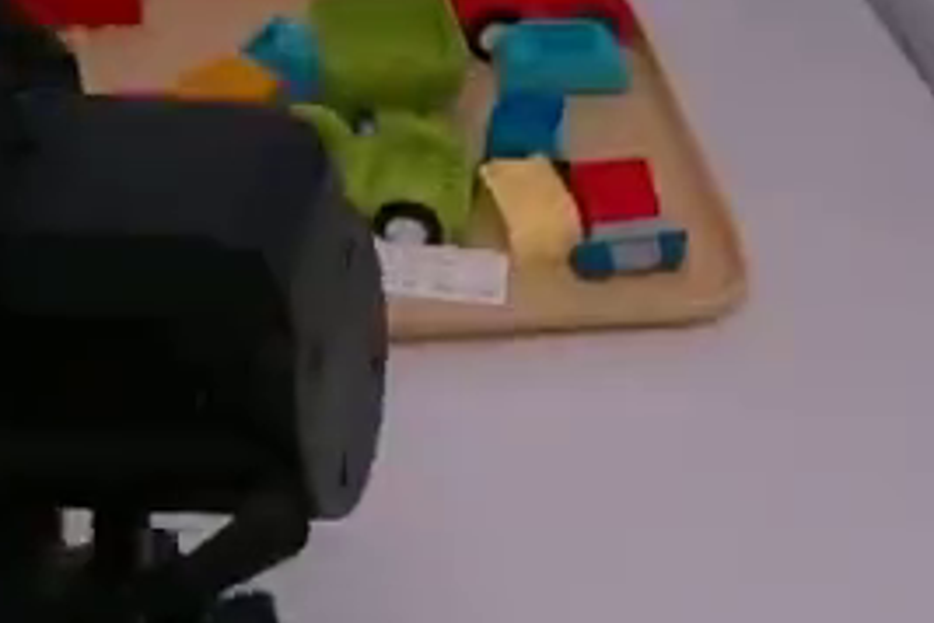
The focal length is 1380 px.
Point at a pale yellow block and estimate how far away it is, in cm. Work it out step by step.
Pixel: (533, 204)
Endpoints: (518, 162), (555, 261)
Span in the image = √((555 − 518)² + (261 − 162)²) = 106 px
True span ≈ 4.7 cm
Depth = focal length × true span ÷ span in the image = 1380 × 4.7 ÷ 106 = 61.2 cm
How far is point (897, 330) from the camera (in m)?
0.58
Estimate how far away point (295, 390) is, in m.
0.21
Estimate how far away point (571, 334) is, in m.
0.55
